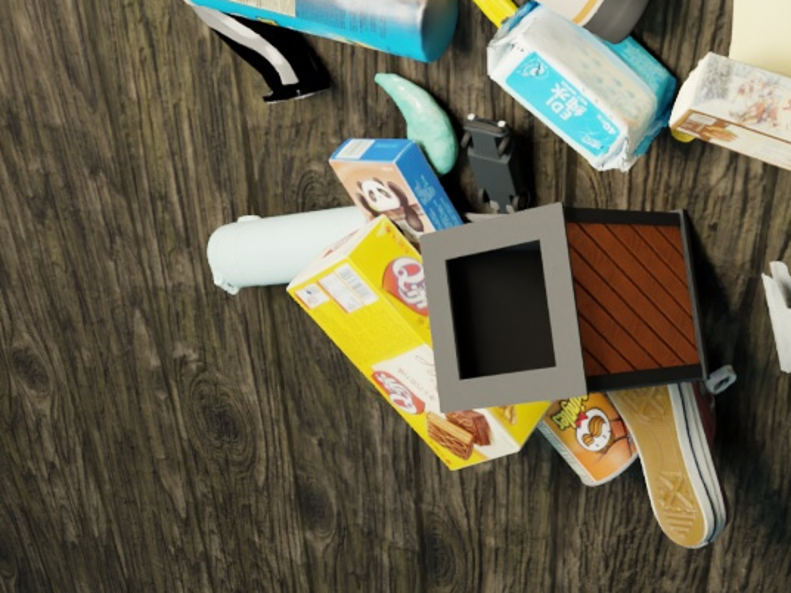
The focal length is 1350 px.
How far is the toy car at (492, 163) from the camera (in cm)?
114.3
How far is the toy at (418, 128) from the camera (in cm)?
117.0
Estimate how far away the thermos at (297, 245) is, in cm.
129.6
